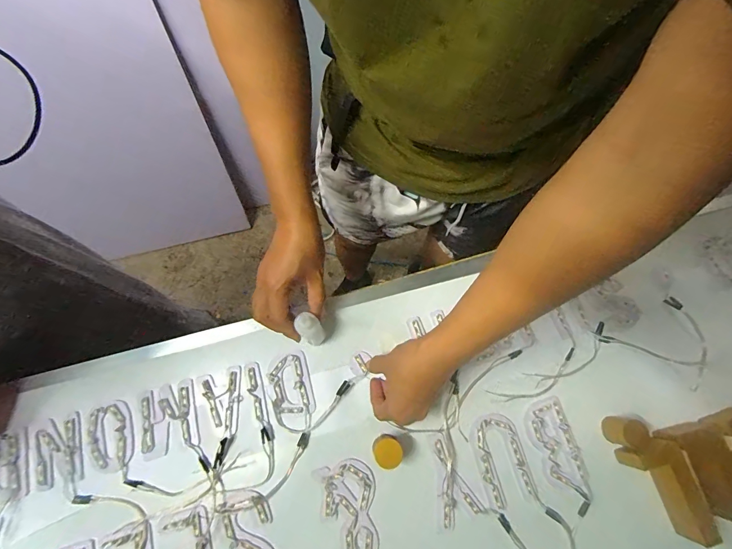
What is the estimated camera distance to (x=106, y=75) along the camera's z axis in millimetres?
1066

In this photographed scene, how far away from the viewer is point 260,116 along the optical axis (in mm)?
378

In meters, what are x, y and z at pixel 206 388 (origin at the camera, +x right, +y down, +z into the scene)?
(-0.209, 0.150, 0.479)

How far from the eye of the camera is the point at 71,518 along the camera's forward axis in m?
0.430

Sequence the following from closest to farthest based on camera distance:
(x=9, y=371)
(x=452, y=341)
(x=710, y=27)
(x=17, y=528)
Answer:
(x=710, y=27) < (x=452, y=341) < (x=17, y=528) < (x=9, y=371)

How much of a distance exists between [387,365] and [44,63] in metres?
1.143

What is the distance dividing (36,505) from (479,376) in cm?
56.5

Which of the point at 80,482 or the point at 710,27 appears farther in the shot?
the point at 80,482

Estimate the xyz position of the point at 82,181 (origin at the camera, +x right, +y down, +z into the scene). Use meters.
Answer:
(-0.785, -0.256, 1.014)

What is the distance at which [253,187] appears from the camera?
51.77 inches

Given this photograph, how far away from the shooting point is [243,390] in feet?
1.571

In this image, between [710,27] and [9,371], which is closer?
[710,27]

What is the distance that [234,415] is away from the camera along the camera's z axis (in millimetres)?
469

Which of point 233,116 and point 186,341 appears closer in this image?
point 186,341

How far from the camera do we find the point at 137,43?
113.7 centimetres

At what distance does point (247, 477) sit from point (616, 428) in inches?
18.52

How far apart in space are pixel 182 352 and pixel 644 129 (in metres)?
0.536

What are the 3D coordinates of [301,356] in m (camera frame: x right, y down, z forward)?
(-0.088, 0.111, 0.494)

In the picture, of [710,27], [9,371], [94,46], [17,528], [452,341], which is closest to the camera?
[710,27]

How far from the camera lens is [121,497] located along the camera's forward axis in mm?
439

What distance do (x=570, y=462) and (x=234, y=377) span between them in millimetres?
448

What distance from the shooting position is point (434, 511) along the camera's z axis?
0.448 m

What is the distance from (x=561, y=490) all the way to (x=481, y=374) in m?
0.165
